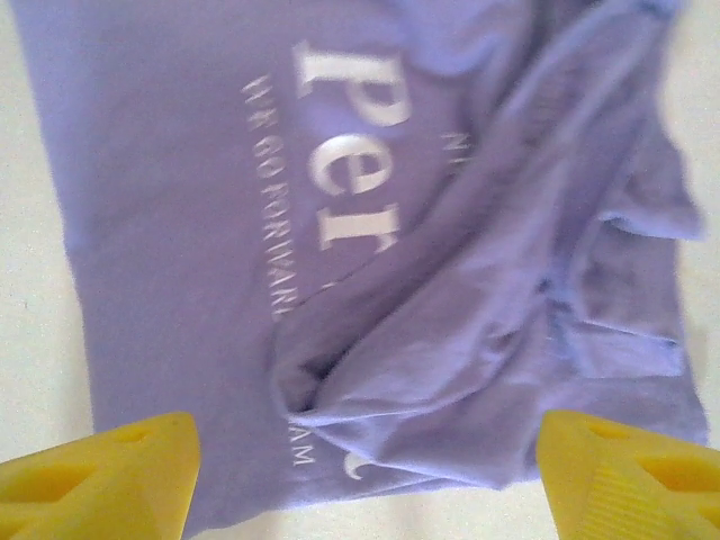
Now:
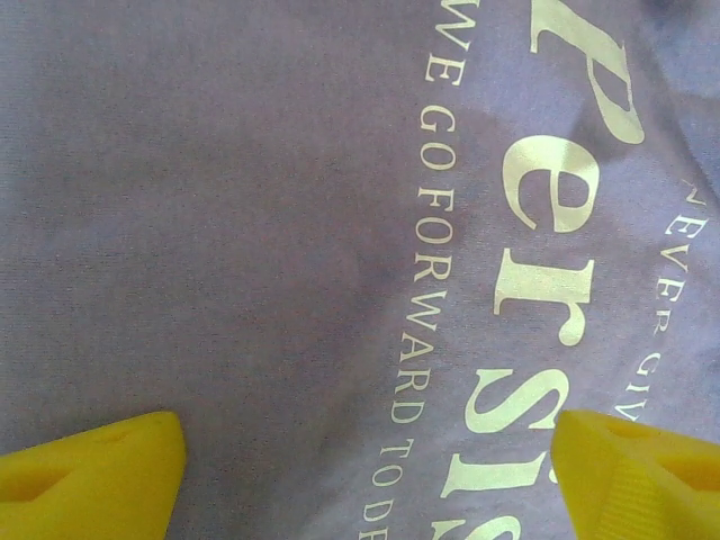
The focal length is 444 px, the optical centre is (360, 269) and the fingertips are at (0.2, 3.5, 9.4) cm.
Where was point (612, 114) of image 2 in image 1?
[384, 110]
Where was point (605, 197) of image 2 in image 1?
[394, 161]
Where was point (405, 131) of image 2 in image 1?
[245, 160]
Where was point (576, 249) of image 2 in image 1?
[379, 198]
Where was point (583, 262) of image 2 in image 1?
[386, 206]
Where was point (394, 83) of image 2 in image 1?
[232, 136]
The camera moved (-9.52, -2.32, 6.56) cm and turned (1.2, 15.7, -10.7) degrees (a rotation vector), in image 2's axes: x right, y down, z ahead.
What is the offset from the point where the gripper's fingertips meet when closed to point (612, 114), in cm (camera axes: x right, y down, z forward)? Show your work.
In image 1: (384, 110)
Lens distortion: small
With the camera's turn undone = (384, 110) rotated by (-1.2, -15.7, 10.7) degrees = (291, 114)
Parallax in x = 291 - 612 = -321 px
Pixels from centre = 291 - 360 = -69 px
Depth = (focal length * move right - pixels from centre * move ahead) / parallax = (444 * (-9.52) - (-69) * 6.56) / (-321) = (-4226.88 - (-452.64)) / (-321) = -3774.24 / (-321) = 11.8 cm
Right of the camera = (x - centre x) * depth / focal length = (612 - 360) * 11.8 / 444 = 6.7 cm
Down from the camera = (y - centre y) * depth / focal length = (114 - 269) * 11.8 / 444 = -4.1 cm
From the fingertips = (right, down, depth) - fingertips = (6.7, -4.1, 11.8) - (0.2, 3.5, 9.4) = (6.5, -7.6, 2.4) cm
Would the fingertips close on that exact spot? no
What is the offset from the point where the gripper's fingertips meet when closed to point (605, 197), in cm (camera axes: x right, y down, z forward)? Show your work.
In image 1: (394, 161)
Lens distortion: small
With the camera's turn undone = (394, 161) rotated by (-1.2, -15.7, 10.7) degrees = (291, 166)
Parallax in x = 291 - 605 = -314 px
Pixels from centre = 291 - 360 = -69 px
Depth = (focal length * move right - pixels from centre * move ahead) / parallax = (444 * (-9.52) - (-69) * 6.56) / (-314) = (-4226.88 - (-452.64)) / (-314) = -3774.24 / (-314) = 12.0 cm
Right of the camera = (x - centre x) * depth / focal length = (605 - 360) * 12.0 / 444 = 6.6 cm
Down from the camera = (y - centre y) * depth / focal length = (197 - 269) * 12.0 / 444 = -1.9 cm
From the fingertips = (right, down, depth) - fingertips = (6.6, -1.9, 12.0) - (0.2, 3.5, 9.4) = (6.4, -5.4, 2.6) cm
Would the fingertips close on that exact spot? no
